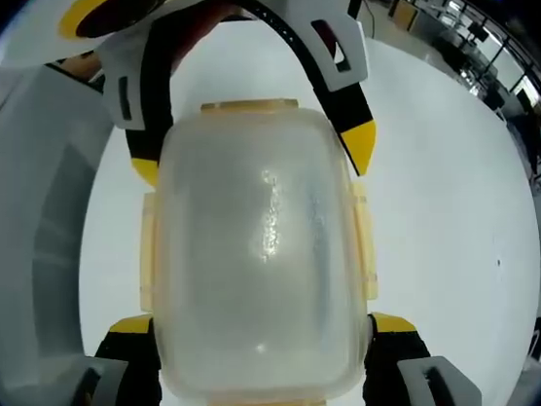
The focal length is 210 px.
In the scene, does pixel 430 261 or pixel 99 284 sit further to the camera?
pixel 430 261

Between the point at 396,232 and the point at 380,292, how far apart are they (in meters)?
0.060

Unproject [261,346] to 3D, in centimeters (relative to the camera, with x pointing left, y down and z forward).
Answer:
(0.4, 6.8, 8.1)

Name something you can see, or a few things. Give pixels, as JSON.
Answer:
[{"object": "container", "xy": [258, 253]}, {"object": "chair", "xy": [34, 242]}, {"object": "side latch", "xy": [364, 242]}]

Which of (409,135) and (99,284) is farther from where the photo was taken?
(409,135)

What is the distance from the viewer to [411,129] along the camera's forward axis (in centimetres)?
22.1

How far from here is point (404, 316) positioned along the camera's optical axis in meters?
0.145

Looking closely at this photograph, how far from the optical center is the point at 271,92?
220mm

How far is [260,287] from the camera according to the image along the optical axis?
0.299ft

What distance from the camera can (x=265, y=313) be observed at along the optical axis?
0.088 meters

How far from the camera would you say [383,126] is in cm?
21.7

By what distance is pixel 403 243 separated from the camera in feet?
0.554

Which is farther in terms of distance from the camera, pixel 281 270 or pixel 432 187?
pixel 432 187

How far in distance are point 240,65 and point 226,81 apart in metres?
0.042

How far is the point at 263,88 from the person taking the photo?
22.2cm

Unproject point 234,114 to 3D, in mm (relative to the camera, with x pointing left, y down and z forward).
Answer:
(21, -53, 114)

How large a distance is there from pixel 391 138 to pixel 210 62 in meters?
0.266

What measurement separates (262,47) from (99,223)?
333 mm
